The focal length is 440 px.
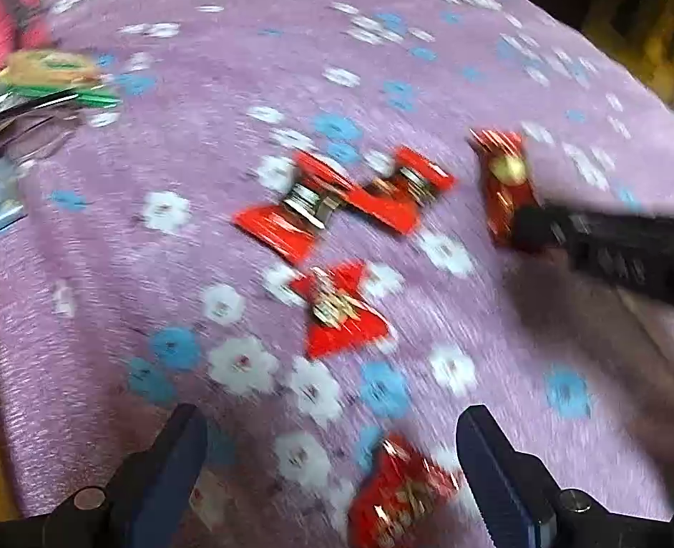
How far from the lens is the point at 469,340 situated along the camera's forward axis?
0.179 meters

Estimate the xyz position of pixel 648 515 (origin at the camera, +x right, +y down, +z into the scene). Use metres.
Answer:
(0.135, 0.102, 0.132)

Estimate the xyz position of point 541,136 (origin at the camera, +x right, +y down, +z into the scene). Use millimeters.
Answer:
(152, -103, 289)

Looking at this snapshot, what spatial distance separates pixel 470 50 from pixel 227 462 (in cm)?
39.4

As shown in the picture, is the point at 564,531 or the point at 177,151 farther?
the point at 177,151

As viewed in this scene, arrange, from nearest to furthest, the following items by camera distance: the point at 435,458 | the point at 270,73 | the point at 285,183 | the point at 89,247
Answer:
the point at 435,458
the point at 89,247
the point at 285,183
the point at 270,73

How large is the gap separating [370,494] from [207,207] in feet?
0.486

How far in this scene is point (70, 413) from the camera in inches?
5.55

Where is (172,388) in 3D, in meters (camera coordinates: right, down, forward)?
(-0.059, 0.040, 0.145)

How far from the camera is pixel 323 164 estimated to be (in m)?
0.224

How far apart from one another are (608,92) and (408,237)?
33.8 centimetres

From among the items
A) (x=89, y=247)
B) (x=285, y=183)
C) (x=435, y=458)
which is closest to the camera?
(x=435, y=458)

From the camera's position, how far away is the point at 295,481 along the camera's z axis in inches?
5.25

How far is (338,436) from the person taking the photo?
14.7 centimetres

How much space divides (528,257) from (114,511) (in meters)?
0.210

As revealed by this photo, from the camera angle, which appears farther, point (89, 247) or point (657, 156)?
point (657, 156)

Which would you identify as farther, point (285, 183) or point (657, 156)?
point (657, 156)

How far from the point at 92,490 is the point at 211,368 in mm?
89

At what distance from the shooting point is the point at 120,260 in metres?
0.182

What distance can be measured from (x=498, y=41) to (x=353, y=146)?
27.4 cm

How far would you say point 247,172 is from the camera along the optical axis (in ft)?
0.736

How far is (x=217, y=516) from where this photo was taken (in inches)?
4.88

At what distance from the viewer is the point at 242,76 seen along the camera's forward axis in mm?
288
